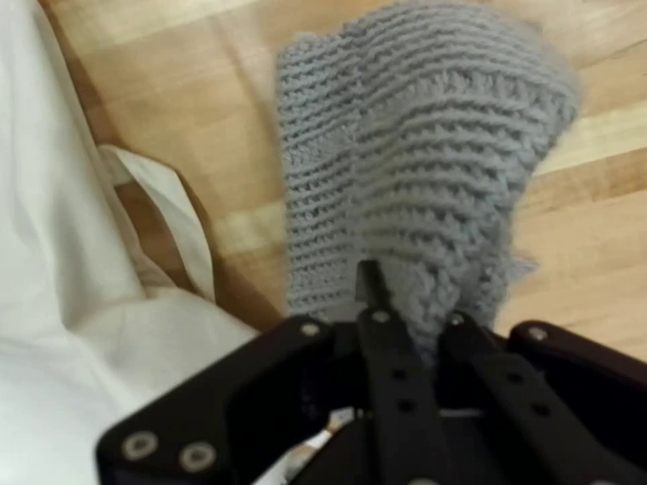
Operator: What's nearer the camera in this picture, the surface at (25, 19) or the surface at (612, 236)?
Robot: I'd say the surface at (25, 19).
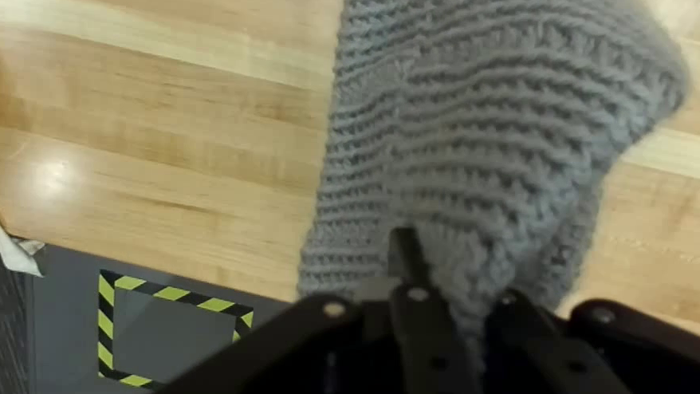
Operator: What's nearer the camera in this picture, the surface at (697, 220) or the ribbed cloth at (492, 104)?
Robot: I'd say the ribbed cloth at (492, 104).
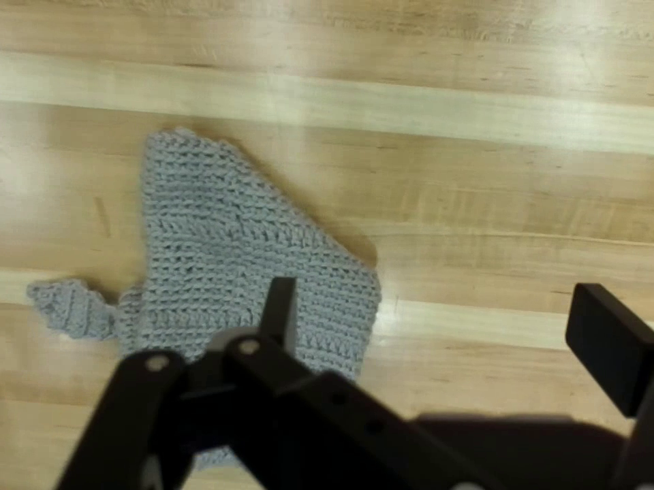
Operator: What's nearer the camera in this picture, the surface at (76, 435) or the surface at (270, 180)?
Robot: I'd say the surface at (270, 180).
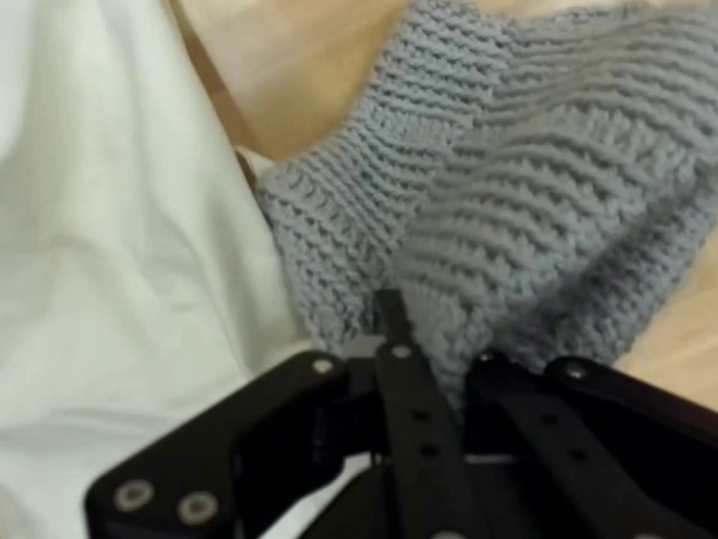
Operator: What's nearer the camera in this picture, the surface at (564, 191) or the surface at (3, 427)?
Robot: I'd say the surface at (564, 191).
